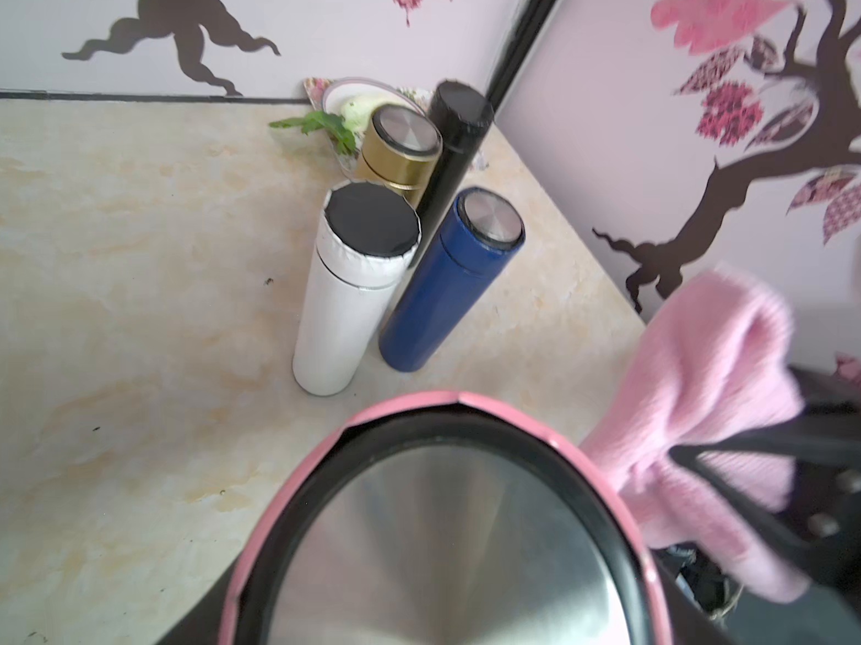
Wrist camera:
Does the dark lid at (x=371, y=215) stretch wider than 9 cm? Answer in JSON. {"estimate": false}
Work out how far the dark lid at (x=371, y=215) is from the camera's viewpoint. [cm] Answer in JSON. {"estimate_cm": 23.3}
